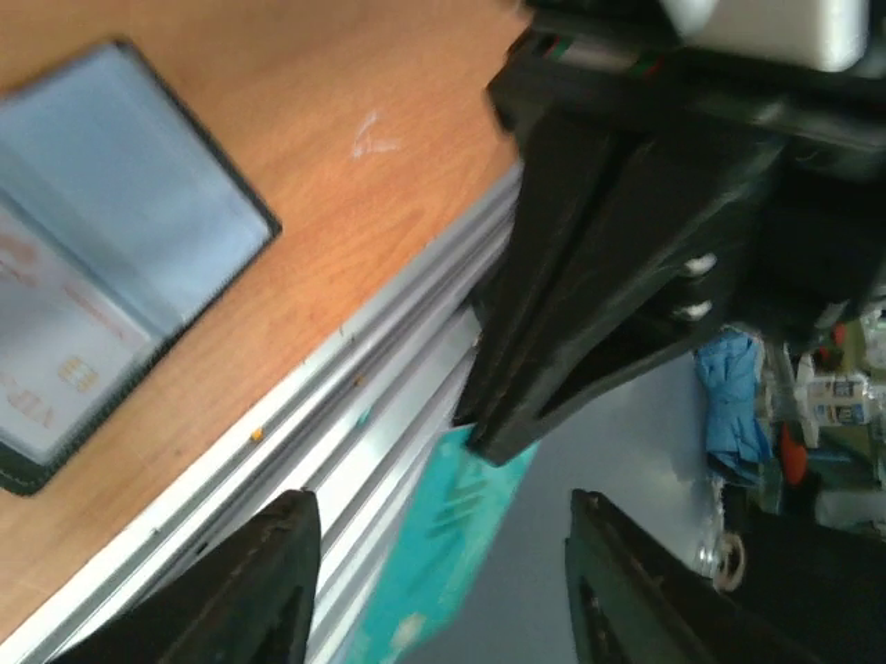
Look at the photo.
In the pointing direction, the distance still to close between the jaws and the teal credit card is 3.5cm.
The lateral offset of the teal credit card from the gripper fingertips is 0.5cm right.
